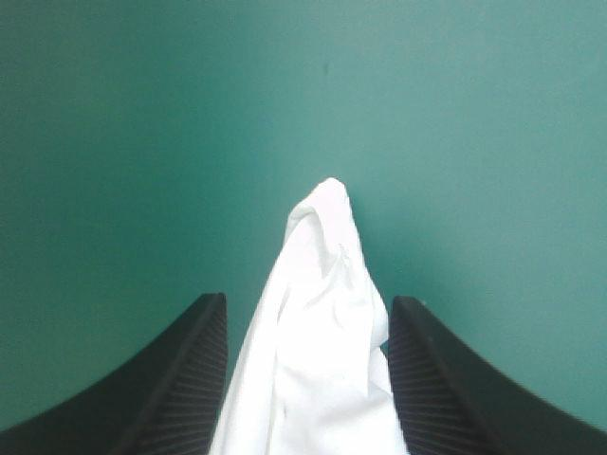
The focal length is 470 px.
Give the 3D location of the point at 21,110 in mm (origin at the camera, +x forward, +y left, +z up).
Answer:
(275, 164, 55)

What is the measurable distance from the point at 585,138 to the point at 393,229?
9.8cm

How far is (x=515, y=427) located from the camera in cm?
6.6

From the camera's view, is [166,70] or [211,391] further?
[166,70]

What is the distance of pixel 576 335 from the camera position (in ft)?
0.712

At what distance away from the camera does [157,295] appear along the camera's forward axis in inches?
10.04

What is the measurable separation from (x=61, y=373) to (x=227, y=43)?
0.669 ft

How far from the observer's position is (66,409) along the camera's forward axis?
7.0cm

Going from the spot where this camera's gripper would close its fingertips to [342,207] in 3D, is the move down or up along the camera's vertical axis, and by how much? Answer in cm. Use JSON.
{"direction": "up", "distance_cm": 3.1}

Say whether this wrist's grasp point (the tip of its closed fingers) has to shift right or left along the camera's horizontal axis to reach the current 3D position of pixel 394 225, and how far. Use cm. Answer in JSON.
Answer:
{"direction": "right", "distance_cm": 4.4}

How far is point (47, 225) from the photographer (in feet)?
0.882

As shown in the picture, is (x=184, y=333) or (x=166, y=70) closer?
(x=184, y=333)

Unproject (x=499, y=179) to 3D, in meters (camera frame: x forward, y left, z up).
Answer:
(0.227, -0.095, 0.012)

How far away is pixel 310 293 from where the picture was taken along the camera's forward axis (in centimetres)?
23.0

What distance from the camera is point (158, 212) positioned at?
258mm

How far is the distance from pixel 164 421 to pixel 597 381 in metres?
0.215

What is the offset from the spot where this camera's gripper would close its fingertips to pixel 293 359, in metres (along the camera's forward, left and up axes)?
(0.104, 0.006, -0.042)

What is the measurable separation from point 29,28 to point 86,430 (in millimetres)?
285

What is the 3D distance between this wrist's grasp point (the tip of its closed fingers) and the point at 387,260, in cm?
11.9

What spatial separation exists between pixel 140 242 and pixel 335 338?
11.8 centimetres

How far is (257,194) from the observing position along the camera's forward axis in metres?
0.248

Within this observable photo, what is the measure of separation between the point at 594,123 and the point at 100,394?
23.3cm

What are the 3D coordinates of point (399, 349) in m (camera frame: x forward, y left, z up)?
(0.109, -0.023, -0.033)

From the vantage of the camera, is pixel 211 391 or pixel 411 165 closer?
pixel 211 391

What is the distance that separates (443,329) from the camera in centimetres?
10.0
